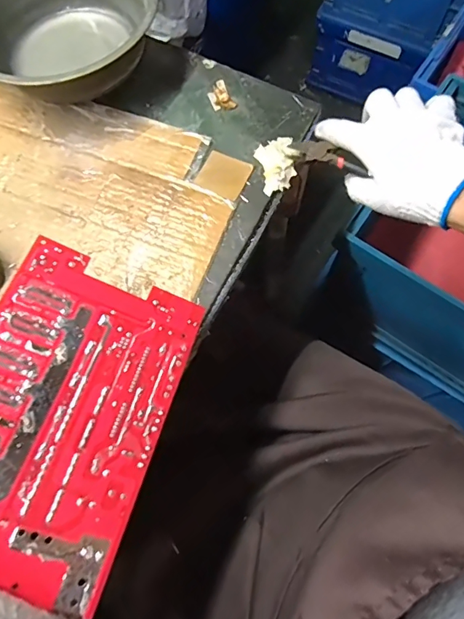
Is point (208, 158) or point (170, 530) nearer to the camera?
point (208, 158)

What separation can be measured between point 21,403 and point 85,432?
0.043m

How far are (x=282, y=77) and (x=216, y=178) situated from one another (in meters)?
1.216

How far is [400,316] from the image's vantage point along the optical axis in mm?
697

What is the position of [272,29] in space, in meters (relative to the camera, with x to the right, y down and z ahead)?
(0.138, -0.958, 1.404)

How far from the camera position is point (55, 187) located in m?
0.406

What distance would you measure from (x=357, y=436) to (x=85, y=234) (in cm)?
32.7

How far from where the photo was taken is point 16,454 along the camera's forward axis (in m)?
0.282

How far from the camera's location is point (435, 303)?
1.883 feet

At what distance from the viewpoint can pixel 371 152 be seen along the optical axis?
36.0 cm

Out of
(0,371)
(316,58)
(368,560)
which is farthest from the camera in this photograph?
(316,58)

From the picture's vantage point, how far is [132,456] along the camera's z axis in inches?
12.03

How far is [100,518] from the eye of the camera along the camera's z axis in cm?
29.2

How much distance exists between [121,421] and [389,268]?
1.340 feet

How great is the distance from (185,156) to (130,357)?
0.205 m

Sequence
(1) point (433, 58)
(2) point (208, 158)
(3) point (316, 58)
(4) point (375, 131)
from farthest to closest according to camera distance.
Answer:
(3) point (316, 58) → (1) point (433, 58) → (2) point (208, 158) → (4) point (375, 131)

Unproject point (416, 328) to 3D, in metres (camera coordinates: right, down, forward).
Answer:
(0.297, 0.028, 0.698)

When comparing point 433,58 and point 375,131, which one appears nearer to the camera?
point 375,131

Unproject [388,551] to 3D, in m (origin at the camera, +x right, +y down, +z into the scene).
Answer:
(0.078, 0.118, 0.227)

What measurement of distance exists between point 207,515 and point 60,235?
32.0 centimetres

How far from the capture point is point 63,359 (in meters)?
0.301

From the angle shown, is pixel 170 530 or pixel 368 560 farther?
pixel 170 530

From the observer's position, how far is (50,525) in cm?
28.2
